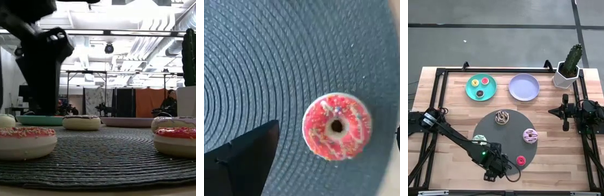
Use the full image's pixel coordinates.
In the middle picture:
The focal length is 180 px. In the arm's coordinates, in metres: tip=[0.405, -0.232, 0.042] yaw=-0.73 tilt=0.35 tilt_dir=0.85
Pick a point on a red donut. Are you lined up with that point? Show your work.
Red donut: at (336, 126)
Going straight down, the gripper lands at: (339, 128)
Error right in the image ≈ -0.002 m
Error up in the image ≈ 0.001 m
Image right, in the arm's axes = (cos(yaw), sin(yaw)) = (cos(-0.73), sin(-0.73)) = (0.745, -0.667)
Image up, in the arm's axes = (-sin(yaw), cos(yaw)) = (0.667, 0.745)
Move = error right * image right + error up * image up = -0.002 * (0.745, -0.667) + 0.001 * (0.667, 0.745) = (-0.001, 0.002) m
New position = tip + move = (0.405, -0.232) + (-0.001, 0.002) = (0.404, -0.230) m
Distance to move = sqrt((-0.001)^2 + 0.002^2) = 0.002 m
Lined up (within 0.02 m)? 0.002 < 0.02, so yes
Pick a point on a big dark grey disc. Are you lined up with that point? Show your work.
Big dark grey disc: at (230, 71)
Going straight down, the gripper lands at: (339, 128)
Error right in the image ≈ -0.084 m
Error up in the image ≈ 0.041 m
Image right, in the arm's axes = (cos(yaw), sin(yaw)) = (cos(-0.73), sin(-0.73)) = (0.745, -0.667)
Image up, in the arm's axes = (-sin(yaw), cos(yaw)) = (0.667, 0.745)
Move = error right * image right + error up * image up = -0.084 * (0.745, -0.667) + 0.041 * (0.667, 0.745) = (-0.035, 0.087) m
New position = tip + move = (0.405, -0.232) + (-0.035, 0.087) = (0.370, -0.145) m
Distance to move = sqrt((-0.035)^2 + 0.087^2) = 0.094 m
Lined up (within 0.02 m)? 0.094 >= 0.02, so no
